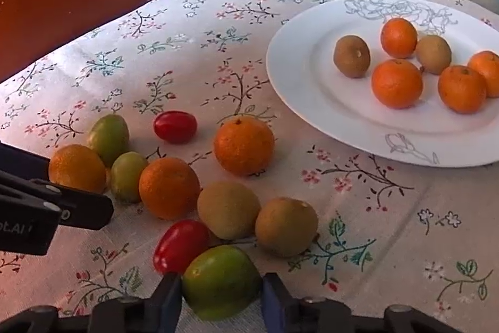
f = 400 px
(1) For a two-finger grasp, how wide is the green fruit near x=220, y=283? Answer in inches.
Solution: Roughly 1.1 in.
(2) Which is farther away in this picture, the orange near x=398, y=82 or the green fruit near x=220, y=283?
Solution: It would be the orange.
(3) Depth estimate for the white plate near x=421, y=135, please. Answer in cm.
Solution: About 20.4 cm.
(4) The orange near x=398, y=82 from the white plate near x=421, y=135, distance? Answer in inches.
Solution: They're about 1.4 in apart.
